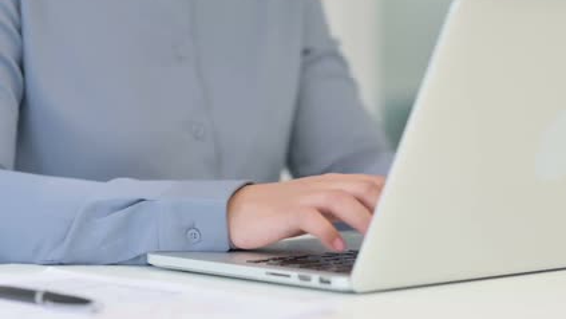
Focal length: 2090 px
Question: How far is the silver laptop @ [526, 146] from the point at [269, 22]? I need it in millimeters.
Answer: approx. 677 mm

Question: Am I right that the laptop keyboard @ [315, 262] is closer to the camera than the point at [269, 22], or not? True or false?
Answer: true

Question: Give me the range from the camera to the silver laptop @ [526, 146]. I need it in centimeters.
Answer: approx. 139.8 cm

